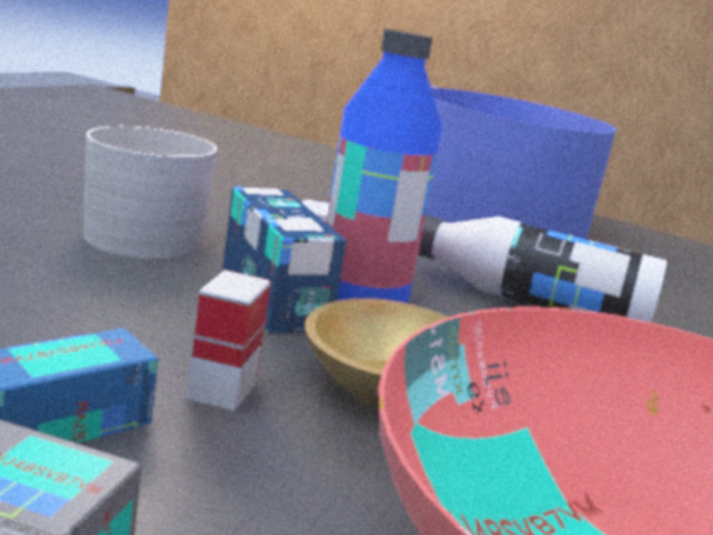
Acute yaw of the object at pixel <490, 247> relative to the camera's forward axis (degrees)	70
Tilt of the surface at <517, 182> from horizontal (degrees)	89
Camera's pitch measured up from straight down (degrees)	71
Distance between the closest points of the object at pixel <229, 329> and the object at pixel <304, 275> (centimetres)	5.4
